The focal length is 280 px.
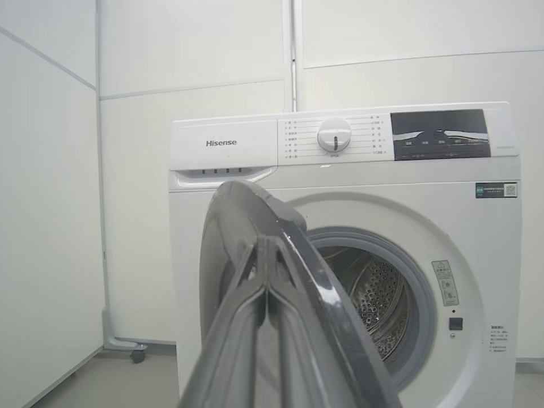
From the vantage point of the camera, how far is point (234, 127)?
1.408 ft

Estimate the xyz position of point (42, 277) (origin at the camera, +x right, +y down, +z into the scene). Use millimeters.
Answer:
(-737, 235, 848)

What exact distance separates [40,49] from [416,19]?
1190 millimetres

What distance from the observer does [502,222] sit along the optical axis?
1.343 ft

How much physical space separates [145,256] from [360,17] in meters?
1.187

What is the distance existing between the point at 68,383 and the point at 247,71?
1.326m

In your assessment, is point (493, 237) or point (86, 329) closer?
point (493, 237)

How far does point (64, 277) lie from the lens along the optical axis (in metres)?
0.936

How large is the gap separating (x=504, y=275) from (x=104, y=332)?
4.496 feet

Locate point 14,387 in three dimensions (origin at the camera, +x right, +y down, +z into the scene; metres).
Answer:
(-0.747, 0.529, 0.726)

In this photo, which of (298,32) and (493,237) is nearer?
(493,237)

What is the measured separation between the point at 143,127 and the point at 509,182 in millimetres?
1126

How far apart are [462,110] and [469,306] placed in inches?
11.95

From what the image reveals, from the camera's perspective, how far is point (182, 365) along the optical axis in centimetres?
48.2

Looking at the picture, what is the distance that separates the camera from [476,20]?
0.896m

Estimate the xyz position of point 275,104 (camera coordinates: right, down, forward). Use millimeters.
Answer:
(12, -354, 1013)

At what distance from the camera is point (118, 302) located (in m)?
1.145

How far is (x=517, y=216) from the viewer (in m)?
0.405

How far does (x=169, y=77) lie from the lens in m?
1.046

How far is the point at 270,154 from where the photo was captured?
41.7 centimetres

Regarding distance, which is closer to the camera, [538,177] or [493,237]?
[493,237]
